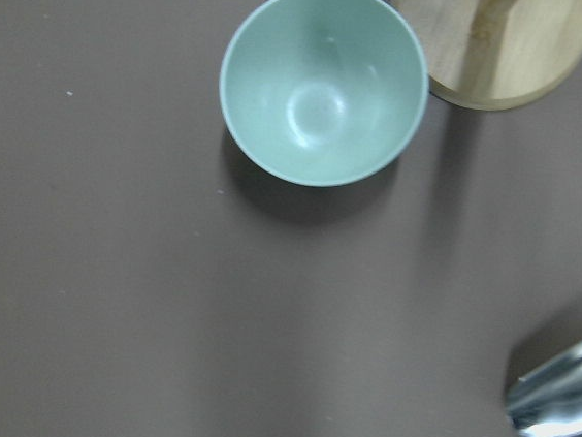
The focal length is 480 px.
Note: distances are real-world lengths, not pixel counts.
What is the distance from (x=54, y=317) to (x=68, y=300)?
0.057ft

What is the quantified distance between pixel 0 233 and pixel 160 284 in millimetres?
131

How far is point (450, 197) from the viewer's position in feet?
1.191

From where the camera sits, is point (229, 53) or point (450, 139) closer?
point (229, 53)

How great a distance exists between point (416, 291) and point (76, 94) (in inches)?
12.00

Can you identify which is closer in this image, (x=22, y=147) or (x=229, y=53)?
(x=229, y=53)

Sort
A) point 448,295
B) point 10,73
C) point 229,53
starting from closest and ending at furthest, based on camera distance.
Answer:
point 229,53 < point 448,295 < point 10,73

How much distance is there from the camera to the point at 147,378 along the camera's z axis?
36.5 centimetres

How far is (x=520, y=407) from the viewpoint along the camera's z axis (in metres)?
0.335

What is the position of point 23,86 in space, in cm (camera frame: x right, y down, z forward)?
(-21.0, -10.4, 38.3)

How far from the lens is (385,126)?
342mm

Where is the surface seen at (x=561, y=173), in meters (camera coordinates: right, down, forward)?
(0.208, -0.035, 0.360)

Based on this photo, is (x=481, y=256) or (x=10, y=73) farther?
(x=10, y=73)

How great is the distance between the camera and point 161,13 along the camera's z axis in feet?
1.251

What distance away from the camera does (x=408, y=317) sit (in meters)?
0.358

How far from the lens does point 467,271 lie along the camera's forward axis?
0.358 meters

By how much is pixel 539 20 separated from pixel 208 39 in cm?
25.5

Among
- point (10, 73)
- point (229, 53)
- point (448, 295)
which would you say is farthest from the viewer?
point (10, 73)

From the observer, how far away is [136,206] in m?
0.374

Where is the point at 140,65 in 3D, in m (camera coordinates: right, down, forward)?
(-0.117, -0.119, 0.380)

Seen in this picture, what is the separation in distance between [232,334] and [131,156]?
15.8cm

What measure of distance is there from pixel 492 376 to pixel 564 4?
0.946ft

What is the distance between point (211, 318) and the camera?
1.200ft
